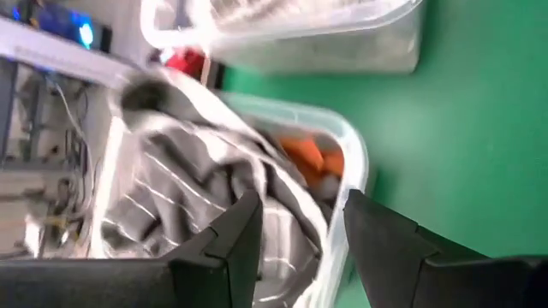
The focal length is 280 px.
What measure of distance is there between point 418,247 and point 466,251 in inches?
0.41

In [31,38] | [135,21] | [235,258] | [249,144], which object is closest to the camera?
[235,258]

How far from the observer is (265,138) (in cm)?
19.9

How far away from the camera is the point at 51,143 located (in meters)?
2.461

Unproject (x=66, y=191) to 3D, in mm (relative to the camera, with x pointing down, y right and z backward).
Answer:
(302, -1836, -2394)

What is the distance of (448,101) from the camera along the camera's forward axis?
10.34 inches

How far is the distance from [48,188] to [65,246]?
63.5cm

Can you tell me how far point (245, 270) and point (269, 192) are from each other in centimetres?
12.7

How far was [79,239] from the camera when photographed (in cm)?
221.1

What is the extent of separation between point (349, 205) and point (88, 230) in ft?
8.605

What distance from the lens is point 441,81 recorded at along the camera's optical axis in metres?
0.267

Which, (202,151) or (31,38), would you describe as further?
(31,38)

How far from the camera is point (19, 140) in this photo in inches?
88.42

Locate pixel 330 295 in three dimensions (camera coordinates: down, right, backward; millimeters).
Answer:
(79, 30, -157)

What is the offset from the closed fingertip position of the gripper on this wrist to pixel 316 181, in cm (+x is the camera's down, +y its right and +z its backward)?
(0.1, 2.1, -10.9)

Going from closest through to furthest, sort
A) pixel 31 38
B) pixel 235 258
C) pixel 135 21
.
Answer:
pixel 235 258, pixel 31 38, pixel 135 21

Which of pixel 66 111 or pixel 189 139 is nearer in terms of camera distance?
pixel 189 139

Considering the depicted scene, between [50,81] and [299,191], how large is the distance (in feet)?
9.800

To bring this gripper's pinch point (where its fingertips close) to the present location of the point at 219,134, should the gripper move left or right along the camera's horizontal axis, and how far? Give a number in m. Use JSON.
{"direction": "left", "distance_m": 0.053}

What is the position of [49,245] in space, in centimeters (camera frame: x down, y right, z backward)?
(76.2, -193.9, -233.7)

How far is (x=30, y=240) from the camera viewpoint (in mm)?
2341

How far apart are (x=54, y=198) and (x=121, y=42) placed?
1510 millimetres

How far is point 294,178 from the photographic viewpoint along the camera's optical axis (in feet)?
0.624

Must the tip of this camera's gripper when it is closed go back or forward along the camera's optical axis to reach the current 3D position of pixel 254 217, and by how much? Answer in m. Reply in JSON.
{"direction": "back", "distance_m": 0.027}

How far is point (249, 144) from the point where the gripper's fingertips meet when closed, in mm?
100

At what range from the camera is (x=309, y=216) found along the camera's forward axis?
0.183 meters

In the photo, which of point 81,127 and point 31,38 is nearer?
point 31,38
